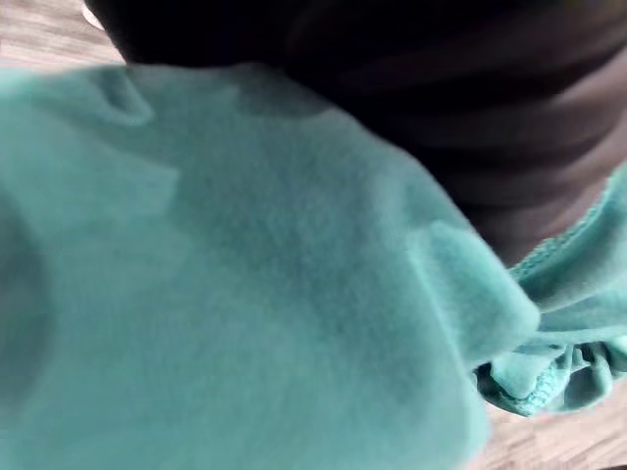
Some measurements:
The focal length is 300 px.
I'd like to know which is nearer the camera: pixel column 188, row 446 or pixel column 104, row 20. Reply in plain English.
Looking at pixel column 188, row 446 and pixel column 104, row 20, what sits nearer the lens is pixel column 188, row 446.
What is the distance between the camera and pixel column 239, row 305? A rough figure will do. Reply in plain English.
Along the camera's viewing axis, pixel column 239, row 305 is 53 mm out.
Give me the depth of the teal cloth at pixel column 246, row 295. A rough figure will do. Reply in plain English.
By my estimate, the teal cloth at pixel column 246, row 295 is 54 mm from the camera.
